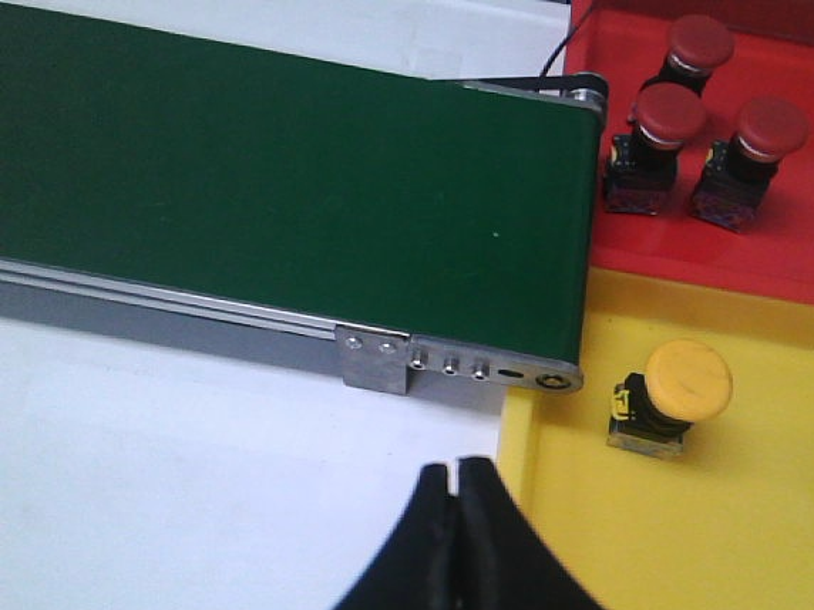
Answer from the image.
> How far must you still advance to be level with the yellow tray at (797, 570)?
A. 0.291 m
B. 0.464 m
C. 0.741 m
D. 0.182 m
D
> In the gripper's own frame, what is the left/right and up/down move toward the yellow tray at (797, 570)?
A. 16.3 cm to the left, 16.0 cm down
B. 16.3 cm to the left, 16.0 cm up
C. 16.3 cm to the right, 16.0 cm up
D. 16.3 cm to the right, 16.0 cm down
D
